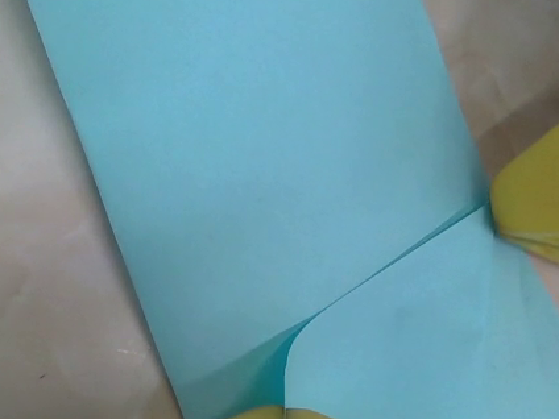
Estimate, in the real 3D scene, the distance from point (398,349) to point (32,111). Report lengths in cm. Return JSON. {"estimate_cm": 8.6}
Which lies at the greater depth: point (231,154) or point (524,98)? Return JSON. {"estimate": "point (524,98)"}
Say how far point (310,95) is from point (231,154). Report lengths in cm. Return JSON. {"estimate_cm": 2.7}
Let me know the depth of point (289,16). Report lengths in cm. Return JSON. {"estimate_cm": 12.7}
Please tell me the depth of point (32,111) as seen from the camera. Report lengths in cm. Return JSON. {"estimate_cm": 9.4}
Which one is deeper in the image, point (310,95) or point (70,86)? Return JSON. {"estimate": "point (310,95)"}
How much distance lies between point (70,86) and point (524,98), point to point? Report lengths in cm. Return JSON. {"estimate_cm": 12.8}
How far does point (398,349) lie from the point of view of this shot? Report lengths in cm. Return JSON. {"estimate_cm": 11.0}
